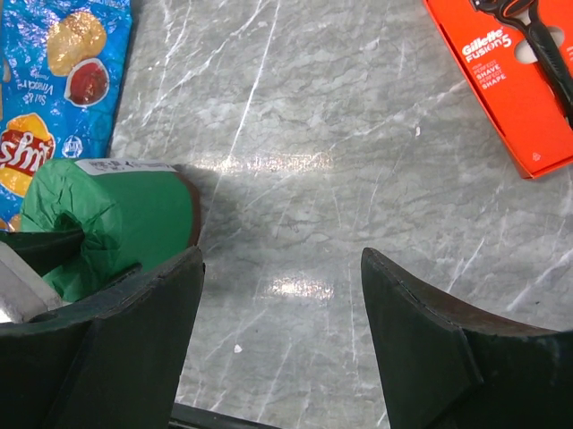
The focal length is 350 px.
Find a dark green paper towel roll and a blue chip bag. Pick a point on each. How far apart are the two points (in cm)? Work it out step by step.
Dark green paper towel roll: pixel (136, 212), depth ≈ 26.1 cm
Blue chip bag: pixel (64, 46), depth ≈ 38.5 cm
Difference across the image ≈ 22.9 cm
Depth difference = 38.5 - 26.1 = 12.4 cm
Straight-line distance = √(difference across the image² + depth difference²) = √(22.9² + 12.4²) = 26.0 cm
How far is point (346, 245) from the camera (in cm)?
31.0
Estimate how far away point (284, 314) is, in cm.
33.2
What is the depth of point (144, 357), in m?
0.092
